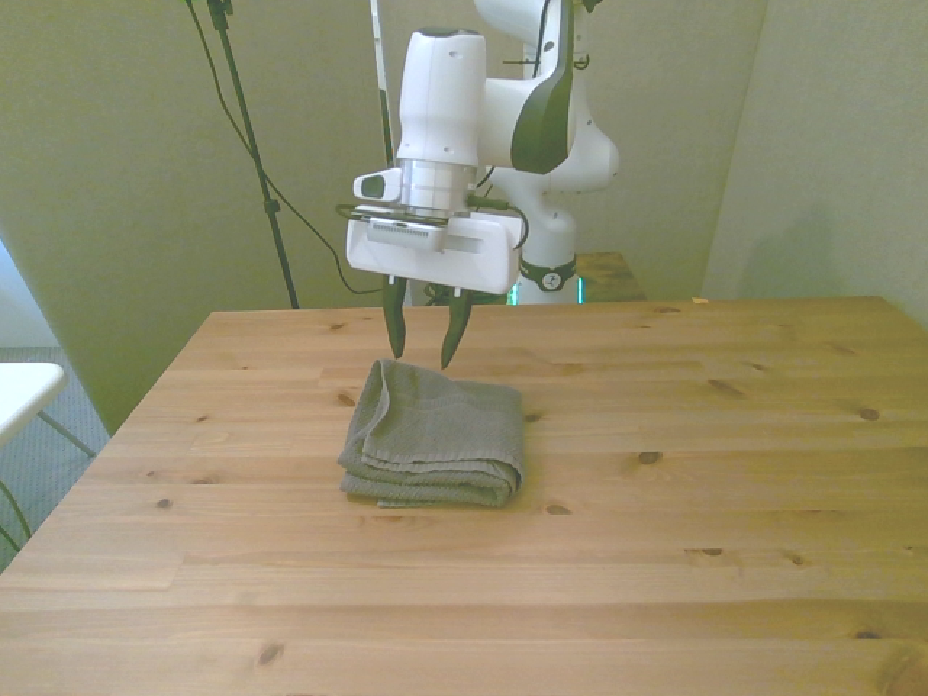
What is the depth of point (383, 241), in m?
0.64
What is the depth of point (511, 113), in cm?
61.2
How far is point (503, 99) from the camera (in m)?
0.61
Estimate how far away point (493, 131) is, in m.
0.62
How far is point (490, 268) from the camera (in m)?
0.60
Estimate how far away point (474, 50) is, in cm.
54.9
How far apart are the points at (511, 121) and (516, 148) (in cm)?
2.9
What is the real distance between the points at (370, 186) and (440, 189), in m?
0.09
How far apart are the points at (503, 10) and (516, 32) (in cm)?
3.1
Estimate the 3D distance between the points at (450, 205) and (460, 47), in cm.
14.6
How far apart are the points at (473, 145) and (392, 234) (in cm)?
13.1
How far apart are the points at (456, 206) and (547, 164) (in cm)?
12.9
